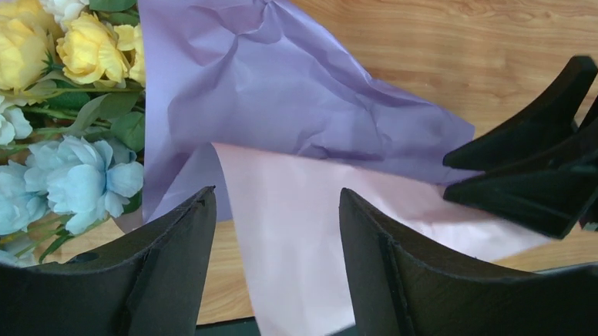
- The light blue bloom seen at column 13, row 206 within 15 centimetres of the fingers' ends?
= no
